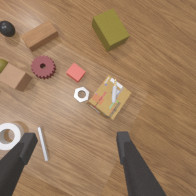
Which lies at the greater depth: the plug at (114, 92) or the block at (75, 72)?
block

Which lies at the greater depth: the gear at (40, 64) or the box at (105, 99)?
gear

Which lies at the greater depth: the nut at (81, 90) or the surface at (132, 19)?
surface at (132, 19)

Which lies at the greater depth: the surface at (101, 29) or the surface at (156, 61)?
surface at (156, 61)

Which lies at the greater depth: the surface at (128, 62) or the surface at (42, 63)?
surface at (128, 62)

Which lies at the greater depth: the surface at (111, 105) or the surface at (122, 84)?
surface at (122, 84)

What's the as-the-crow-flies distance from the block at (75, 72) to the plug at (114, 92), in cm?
10.9

